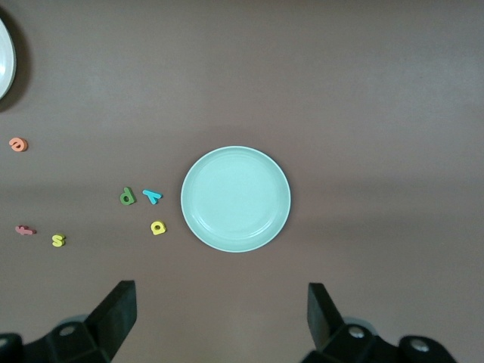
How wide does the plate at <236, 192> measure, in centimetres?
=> approximately 19.8 centimetres
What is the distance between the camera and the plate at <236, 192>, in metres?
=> approximately 0.548 metres
